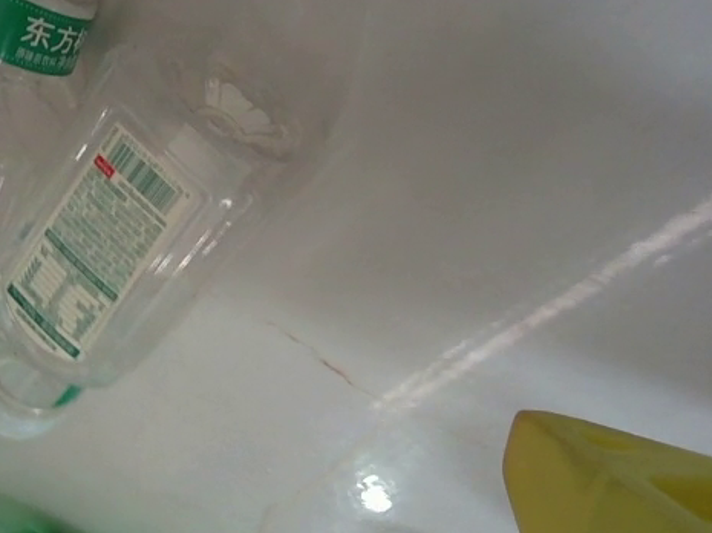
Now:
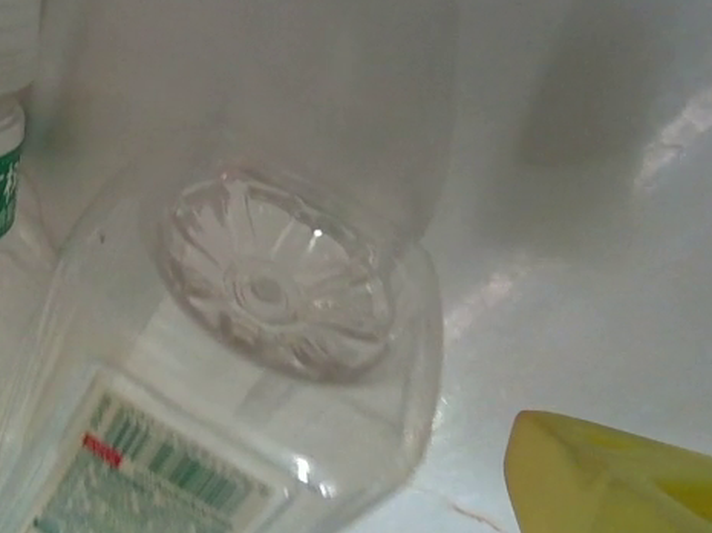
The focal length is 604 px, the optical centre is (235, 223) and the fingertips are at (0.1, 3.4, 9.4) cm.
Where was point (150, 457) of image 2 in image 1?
[130, 170]
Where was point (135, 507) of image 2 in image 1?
[113, 210]
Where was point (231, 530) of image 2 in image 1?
[165, 228]
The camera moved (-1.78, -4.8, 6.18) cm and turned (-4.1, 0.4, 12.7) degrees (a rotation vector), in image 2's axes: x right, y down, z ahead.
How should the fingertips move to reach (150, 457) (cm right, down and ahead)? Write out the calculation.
Same point in image 1: (130, 170)
Lens distortion: small
With the camera's turn undone = (130, 170) rotated by (4.1, -0.4, -12.7) degrees = (111, 152)
Parallax in y = 152 - 457 = -305 px
Pixels from centre = 152 - 223 = -71 px
Depth = (focal length × move down - pixels from centre × move ahead) / parallax = (604 × (-4.8) - (-71) × 6.18) / (-305) = (-2899.2 - (-438.78)) / (-305) = -2460.42 / (-305) = 8.1 cm
Right of the camera = (x - centre x) × depth / focal length = (150 - 235) × 8.1 / 604 = -1.1 cm
Down from the camera = (y - centre y) × depth / focal length = (457 - 223) × 8.1 / 604 = 3.1 cm
Offset = (right, down, depth) - fingertips = (-1.1, 3.1, 8.1) - (0.1, 3.4, 9.4) = (-1.2, -0.3, -1.3) cm
Would closing now pinch that exact spot? yes
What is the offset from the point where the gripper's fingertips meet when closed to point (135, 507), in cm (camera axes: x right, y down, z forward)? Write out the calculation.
Same point in image 1: (113, 210)
Lens distortion: small
With the camera's turn undone = (113, 210) rotated by (4.1, -0.4, -12.7) degrees = (104, 195)
Parallax in y = 195 - 507 = -312 px
Pixels from centre = 195 - 223 = -28 px
Depth = (focal length × move down - pixels from centre × move ahead) / parallax = (604 × (-4.8) - (-28) × 6.18) / (-312) = (-2899.2 - (-173.04)) / (-312) = -2726.16 / (-312) = 8.7 cm
Right of the camera = (x - centre x) × depth / focal length = (135 - 235) × 8.7 / 604 = -1.4 cm
Down from the camera = (y - centre y) × depth / focal length = (507 - 223) × 8.7 / 604 = 4.1 cm
Offset = (right, down, depth) - fingertips = (-1.4, 4.1, 8.7) - (0.1, 3.4, 9.4) = (-1.5, 0.7, -0.7) cm
Would closing now pinch that exact spot? yes
